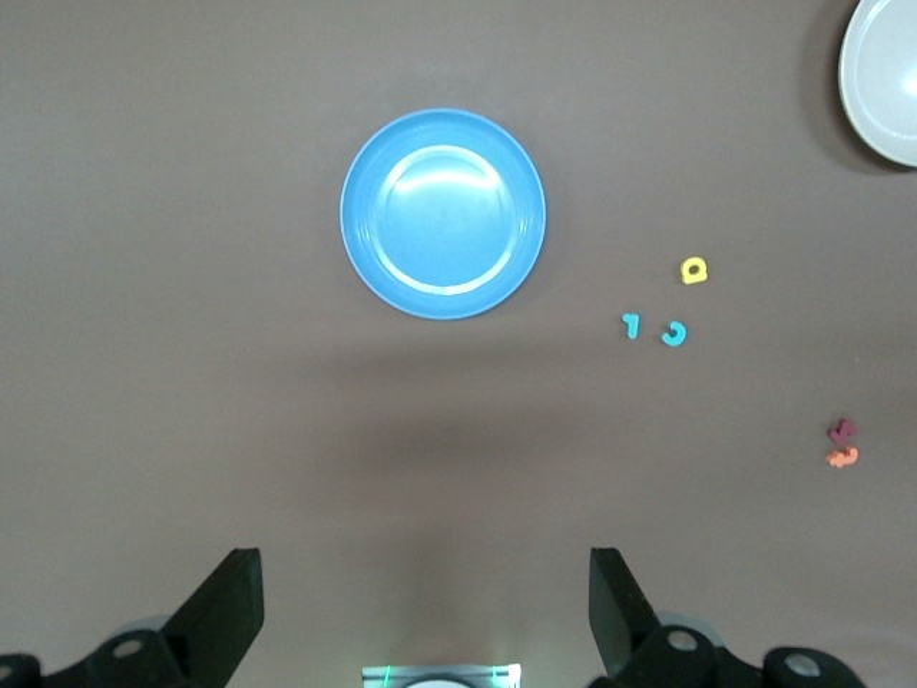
Q1. how far in front of the tool tip is the blue plate at 444,194, along the approach
A1. Measured along the approach axis, the fingertips are short of the blue plate at 444,194 by 40 cm.

Q2. Report the blue plate at 444,194's offset above or below the gripper's aim line in the tool frame.
A2. In the wrist camera image, the vertical offset of the blue plate at 444,194 from the gripper's pointing line is 18 cm up.

